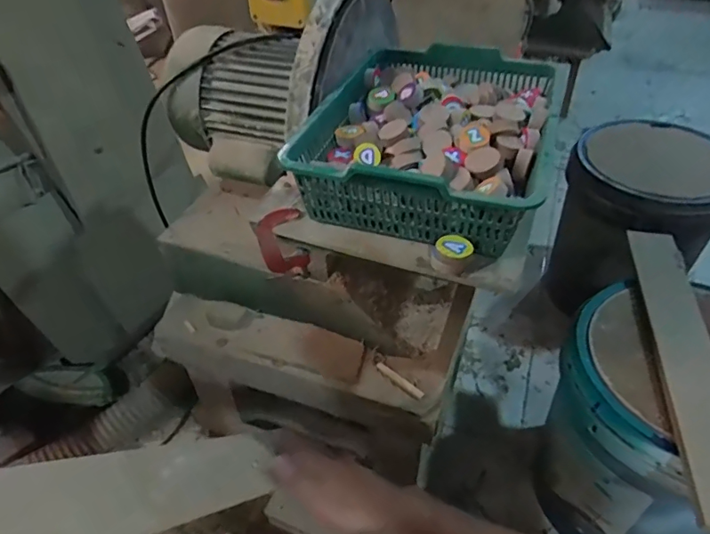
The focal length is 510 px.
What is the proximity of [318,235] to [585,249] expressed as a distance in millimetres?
785

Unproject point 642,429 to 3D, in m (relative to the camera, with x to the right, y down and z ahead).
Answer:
(0.330, 0.186, 0.586)

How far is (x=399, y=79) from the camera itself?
586mm

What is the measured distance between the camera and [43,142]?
1003 mm

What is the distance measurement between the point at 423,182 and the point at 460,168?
0.075 m

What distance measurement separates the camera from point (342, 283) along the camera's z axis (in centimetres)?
67.1

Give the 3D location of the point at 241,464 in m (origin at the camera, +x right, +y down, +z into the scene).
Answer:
(-0.105, 0.183, 0.468)

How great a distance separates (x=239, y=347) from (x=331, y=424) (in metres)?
0.294

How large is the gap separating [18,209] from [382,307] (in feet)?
2.608

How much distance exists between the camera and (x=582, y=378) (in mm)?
639

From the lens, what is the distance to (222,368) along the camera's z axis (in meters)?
0.799

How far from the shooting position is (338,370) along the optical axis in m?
0.701

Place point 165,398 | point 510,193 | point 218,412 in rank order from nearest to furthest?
point 510,193 < point 218,412 < point 165,398

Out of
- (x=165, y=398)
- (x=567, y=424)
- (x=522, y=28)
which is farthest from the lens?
(x=522, y=28)

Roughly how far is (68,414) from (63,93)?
2.081 feet

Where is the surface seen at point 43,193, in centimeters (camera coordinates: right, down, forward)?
(-64.3, -15.1, 103.5)

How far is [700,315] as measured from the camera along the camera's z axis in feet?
2.248

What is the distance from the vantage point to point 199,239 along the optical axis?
30.07 inches

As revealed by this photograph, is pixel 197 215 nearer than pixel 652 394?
No

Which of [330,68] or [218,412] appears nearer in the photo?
[330,68]

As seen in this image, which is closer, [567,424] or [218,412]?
[567,424]

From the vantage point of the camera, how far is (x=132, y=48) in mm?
1080

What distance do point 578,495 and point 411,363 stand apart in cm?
32.9
